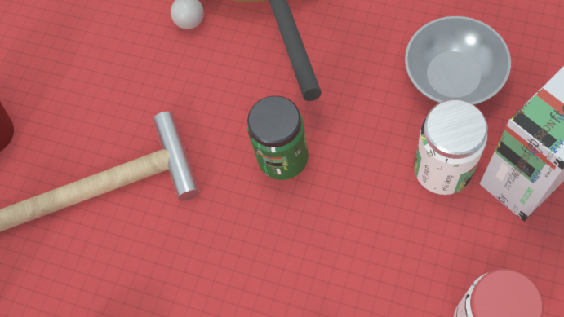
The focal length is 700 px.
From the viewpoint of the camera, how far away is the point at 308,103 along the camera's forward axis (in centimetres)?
86.4

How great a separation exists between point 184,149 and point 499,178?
363mm

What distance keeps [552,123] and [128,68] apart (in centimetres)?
53.1

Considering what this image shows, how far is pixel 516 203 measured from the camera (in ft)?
2.498

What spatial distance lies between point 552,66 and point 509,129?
0.241 meters

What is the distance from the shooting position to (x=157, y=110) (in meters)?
0.880

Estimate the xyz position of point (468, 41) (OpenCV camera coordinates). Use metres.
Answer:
(0.231, -0.146, 0.861)

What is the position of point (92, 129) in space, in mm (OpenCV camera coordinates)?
(-238, -36, 878)

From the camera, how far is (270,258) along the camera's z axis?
79.1cm

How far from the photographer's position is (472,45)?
0.860 m

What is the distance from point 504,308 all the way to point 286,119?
287mm

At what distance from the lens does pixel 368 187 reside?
2.667ft

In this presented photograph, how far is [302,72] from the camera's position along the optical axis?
2.629 ft

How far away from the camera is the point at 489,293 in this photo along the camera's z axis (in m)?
0.637

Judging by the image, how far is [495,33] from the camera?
834 mm

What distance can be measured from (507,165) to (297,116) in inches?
8.78

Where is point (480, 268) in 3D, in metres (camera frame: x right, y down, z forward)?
(0.218, 0.121, 0.764)
